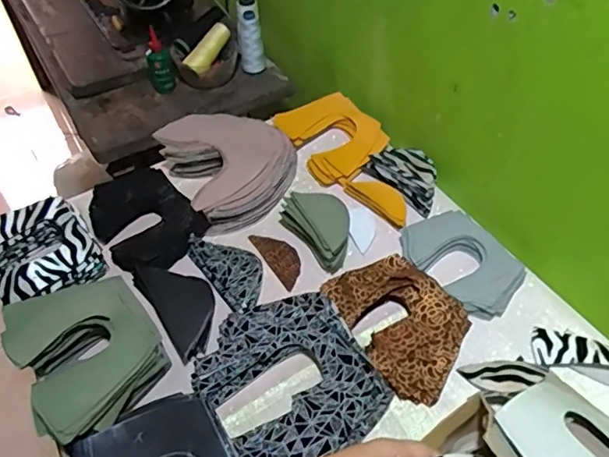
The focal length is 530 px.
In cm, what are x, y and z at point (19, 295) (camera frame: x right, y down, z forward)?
(-35.4, 8.4, 66.2)

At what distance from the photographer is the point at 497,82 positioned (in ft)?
2.08

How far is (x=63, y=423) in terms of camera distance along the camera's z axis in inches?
21.33

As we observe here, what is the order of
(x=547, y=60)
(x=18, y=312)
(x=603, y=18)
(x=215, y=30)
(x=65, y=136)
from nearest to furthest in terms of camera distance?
(x=603, y=18) < (x=547, y=60) < (x=18, y=312) < (x=215, y=30) < (x=65, y=136)

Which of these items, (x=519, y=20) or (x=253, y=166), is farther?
(x=253, y=166)

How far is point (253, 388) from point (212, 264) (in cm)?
17.7

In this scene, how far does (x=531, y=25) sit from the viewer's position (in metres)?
0.56

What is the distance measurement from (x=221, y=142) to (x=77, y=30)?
525 mm

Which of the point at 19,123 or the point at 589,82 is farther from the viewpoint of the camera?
the point at 19,123

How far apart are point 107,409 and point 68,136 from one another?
177.5cm

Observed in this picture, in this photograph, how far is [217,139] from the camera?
0.81m

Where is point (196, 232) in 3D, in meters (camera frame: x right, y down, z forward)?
(-0.150, 0.005, 0.745)

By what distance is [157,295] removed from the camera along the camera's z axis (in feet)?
2.26

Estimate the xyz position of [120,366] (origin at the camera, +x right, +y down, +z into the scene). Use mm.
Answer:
(-200, 150, 580)

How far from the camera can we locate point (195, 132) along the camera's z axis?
804 millimetres

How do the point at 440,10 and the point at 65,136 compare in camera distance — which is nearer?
the point at 440,10

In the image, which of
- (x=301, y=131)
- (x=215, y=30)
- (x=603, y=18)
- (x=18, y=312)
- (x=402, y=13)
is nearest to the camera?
(x=603, y=18)

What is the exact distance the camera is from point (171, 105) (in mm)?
975

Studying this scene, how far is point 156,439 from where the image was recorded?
0.55m

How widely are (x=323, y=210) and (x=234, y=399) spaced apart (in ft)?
0.88

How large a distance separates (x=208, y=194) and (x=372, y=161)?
0.25 meters

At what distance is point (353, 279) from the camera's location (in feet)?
2.23

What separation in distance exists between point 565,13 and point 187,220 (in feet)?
1.69
